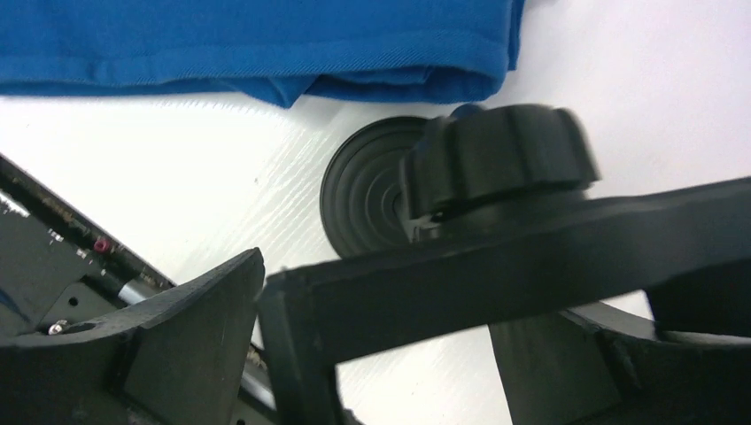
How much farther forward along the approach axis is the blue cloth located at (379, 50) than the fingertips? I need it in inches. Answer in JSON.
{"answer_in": 3.9}
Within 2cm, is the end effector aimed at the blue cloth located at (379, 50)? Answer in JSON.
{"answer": false}
